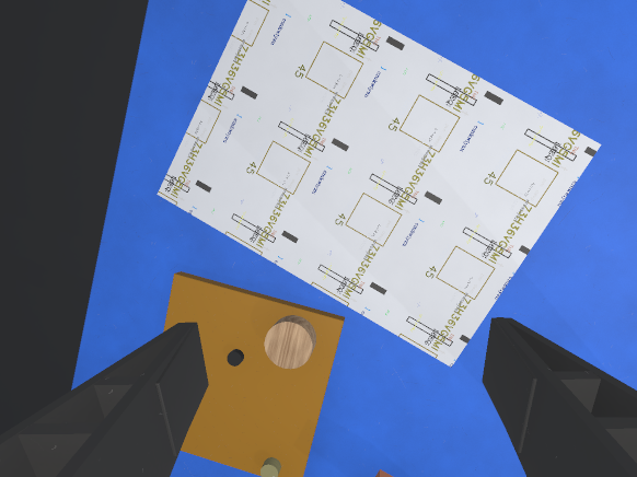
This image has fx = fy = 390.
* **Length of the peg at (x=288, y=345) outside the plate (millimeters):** 20
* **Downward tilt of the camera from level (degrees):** 80
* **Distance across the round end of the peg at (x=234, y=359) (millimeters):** 13
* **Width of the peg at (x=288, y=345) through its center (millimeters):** 40
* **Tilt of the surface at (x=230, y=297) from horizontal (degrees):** 1
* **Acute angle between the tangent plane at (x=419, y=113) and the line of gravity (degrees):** 90
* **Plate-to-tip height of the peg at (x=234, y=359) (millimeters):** 6
